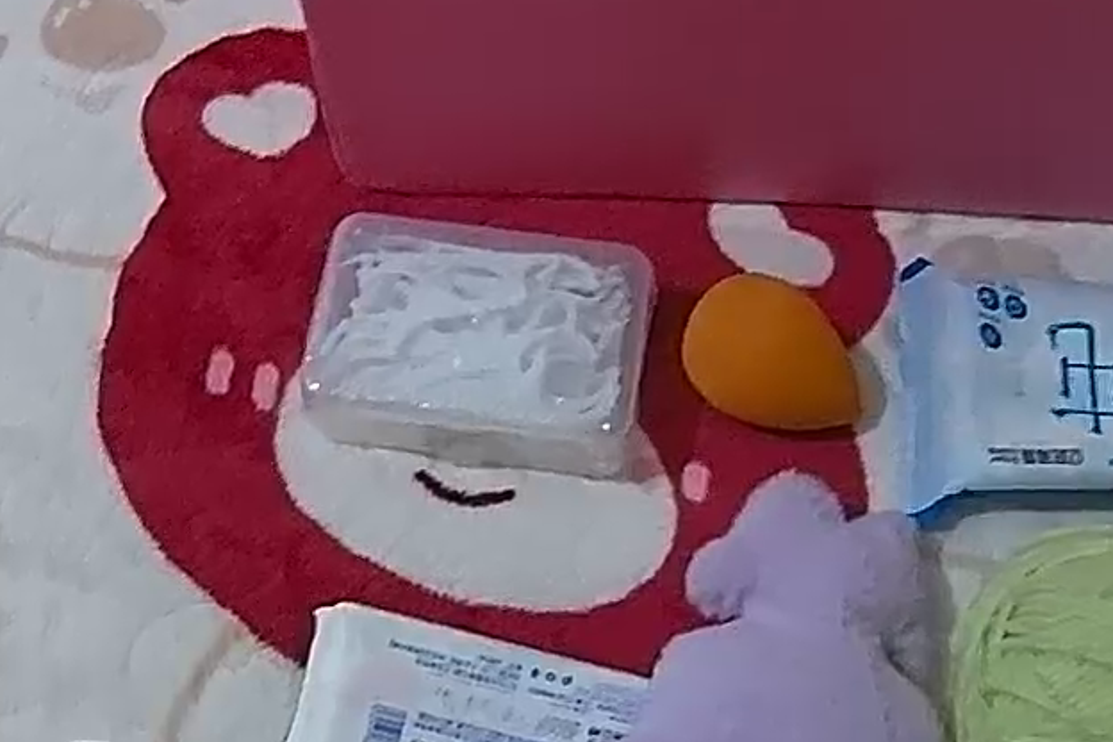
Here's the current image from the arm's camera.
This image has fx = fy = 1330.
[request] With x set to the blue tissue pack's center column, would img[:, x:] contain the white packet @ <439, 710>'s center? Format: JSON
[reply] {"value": "no"}
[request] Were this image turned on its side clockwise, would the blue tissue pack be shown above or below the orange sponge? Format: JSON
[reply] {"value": "below"}
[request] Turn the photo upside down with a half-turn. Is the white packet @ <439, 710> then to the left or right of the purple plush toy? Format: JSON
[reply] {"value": "right"}
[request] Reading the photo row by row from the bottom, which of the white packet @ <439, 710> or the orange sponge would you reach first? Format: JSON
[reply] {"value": "the white packet"}
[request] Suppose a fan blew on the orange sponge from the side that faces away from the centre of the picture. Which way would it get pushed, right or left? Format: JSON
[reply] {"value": "left"}
